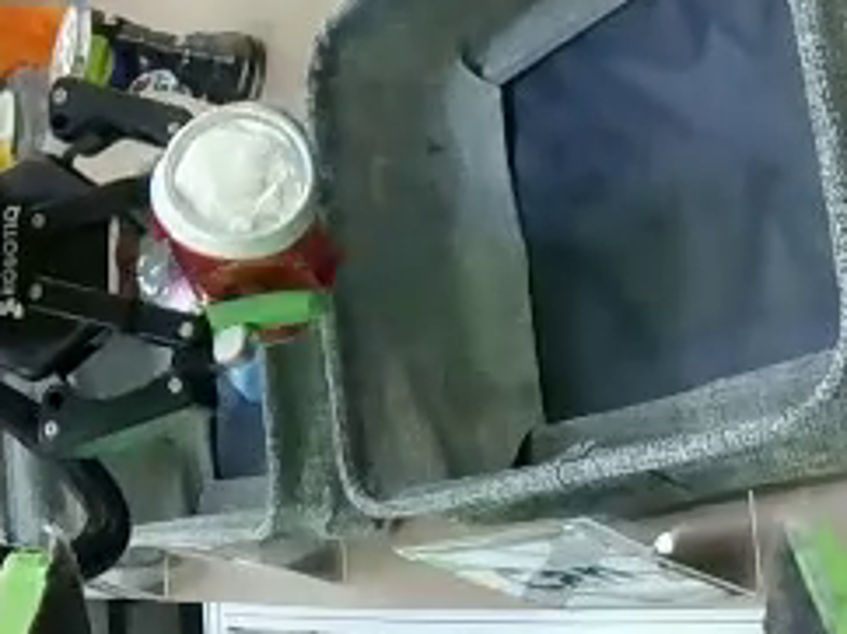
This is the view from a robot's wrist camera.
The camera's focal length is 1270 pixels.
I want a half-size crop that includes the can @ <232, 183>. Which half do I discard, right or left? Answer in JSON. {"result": "right"}
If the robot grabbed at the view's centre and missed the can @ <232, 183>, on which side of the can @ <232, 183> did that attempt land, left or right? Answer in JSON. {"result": "right"}
